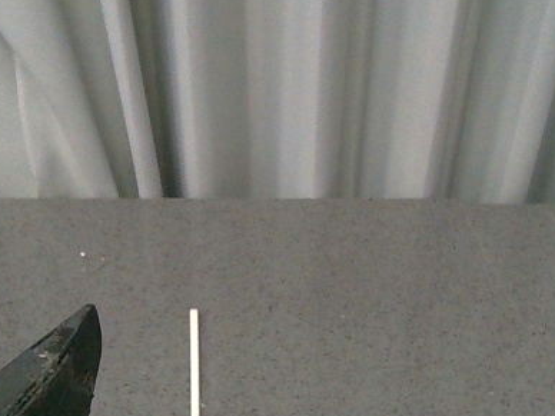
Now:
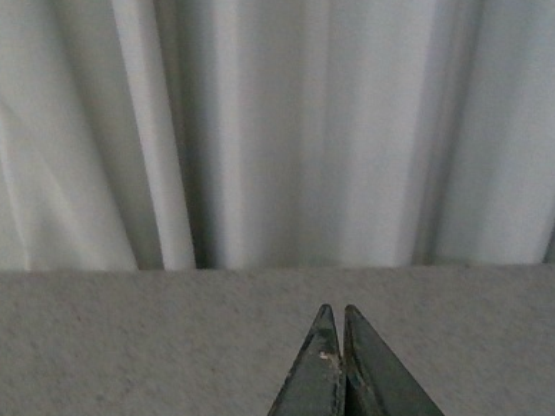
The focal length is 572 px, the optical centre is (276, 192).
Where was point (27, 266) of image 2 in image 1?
[36, 194]
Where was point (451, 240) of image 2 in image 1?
[364, 182]
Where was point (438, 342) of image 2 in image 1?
[335, 243]
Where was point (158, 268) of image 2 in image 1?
[134, 196]
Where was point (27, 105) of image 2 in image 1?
[39, 64]
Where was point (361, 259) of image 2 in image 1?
[291, 194]
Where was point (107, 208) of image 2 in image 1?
[96, 147]
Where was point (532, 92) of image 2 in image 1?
[407, 60]
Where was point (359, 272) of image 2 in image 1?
[287, 201]
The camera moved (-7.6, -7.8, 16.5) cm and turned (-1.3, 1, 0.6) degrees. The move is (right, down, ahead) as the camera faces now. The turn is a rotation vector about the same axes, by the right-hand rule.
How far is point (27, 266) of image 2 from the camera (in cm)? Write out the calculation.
Match in image 1: (36, 194)
Lens distortion: small
Corrected for the turn = (36, 194) rotated by (1.3, -1, -0.6) degrees = (24, 184)
Parallax in y = 184 − 266 = -82 px
Pixels from centre = 184 − 192 = -8 px
Depth = (focal length × move down − pixels from centre × move ahead) ÷ parallax = (572 × (-7.8) − (-8) × 16.5) ÷ (-82) = (-4461.6 − (-132)) ÷ (-82) = -4329.6 ÷ (-82) = 52.8 cm
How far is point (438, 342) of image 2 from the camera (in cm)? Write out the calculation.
Match in image 1: (335, 243)
Lens distortion: small
Corrected for the turn = (335, 243) rotated by (1.3, -1, -0.6) degrees = (325, 229)
Parallax in x = 325 − 438 = -113 px
Pixels from centre = 325 − 276 = 49 px
Depth = (focal length × move right − pixels from centre × move ahead) ÷ parallax = (572 × (-7.6) − 49 × 16.5) ÷ (-113) = (-4347.2 − 808.5) ÷ (-113) = -5155.7 ÷ (-113) = 45.6 cm
